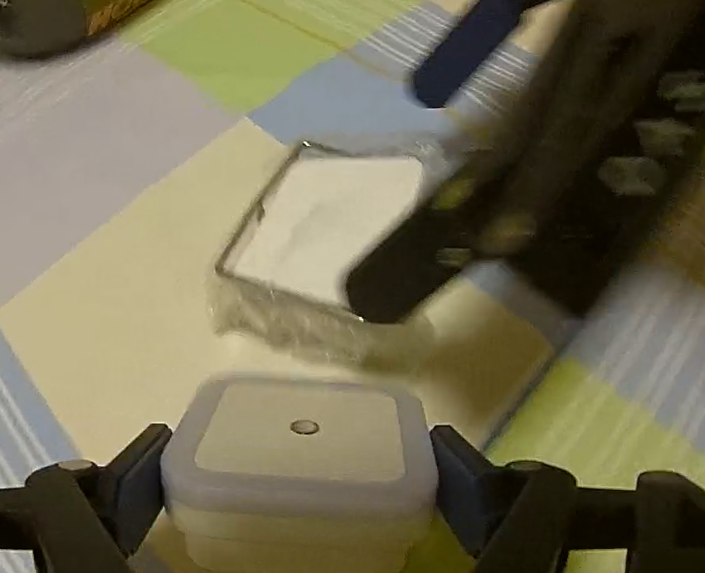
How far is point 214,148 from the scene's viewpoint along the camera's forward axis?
0.869 ft

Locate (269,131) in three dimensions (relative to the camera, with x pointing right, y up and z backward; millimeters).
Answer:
(-36, 69, -270)

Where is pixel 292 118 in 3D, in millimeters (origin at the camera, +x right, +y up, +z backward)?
(-27, 77, -275)

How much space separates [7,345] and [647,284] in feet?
0.813

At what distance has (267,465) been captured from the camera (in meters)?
0.123

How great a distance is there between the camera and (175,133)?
0.270 meters

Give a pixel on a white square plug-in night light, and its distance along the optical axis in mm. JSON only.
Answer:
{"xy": [300, 448], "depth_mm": 130}

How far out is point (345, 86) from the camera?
0.945 ft

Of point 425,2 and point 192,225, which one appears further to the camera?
point 425,2

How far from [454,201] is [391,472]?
0.182 feet

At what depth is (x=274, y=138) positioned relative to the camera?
267 mm

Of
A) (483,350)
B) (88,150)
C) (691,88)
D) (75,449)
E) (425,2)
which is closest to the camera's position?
(691,88)

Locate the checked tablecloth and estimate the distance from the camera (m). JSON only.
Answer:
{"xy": [118, 191], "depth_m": 0.251}

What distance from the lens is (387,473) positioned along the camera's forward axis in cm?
12.2

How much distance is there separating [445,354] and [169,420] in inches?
3.75

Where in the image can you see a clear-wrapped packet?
(325,224)

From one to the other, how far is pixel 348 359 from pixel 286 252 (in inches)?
1.65

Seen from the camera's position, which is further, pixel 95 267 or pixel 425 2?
pixel 425 2

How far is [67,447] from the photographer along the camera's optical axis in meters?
0.187

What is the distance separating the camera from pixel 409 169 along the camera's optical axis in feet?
0.658
